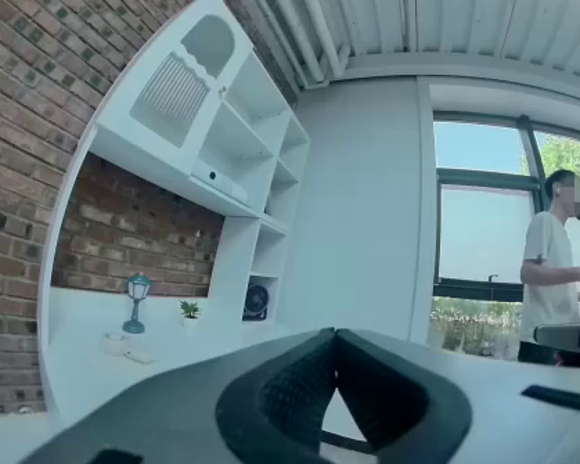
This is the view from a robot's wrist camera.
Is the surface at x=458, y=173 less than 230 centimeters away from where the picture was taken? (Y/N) Y.
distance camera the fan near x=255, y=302 I'd say 104.1 centimeters.
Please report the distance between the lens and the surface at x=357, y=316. Depth: 107.3 centimeters.
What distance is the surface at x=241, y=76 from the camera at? The camera is 89.4 centimeters from the surface at x=241, y=76.
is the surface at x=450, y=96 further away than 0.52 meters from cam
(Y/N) Y.
